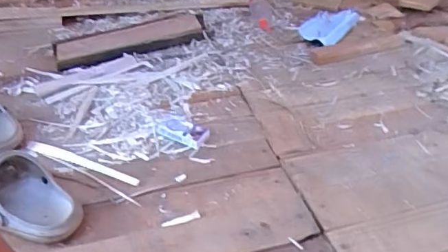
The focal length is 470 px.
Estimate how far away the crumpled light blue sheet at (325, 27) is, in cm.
140.4
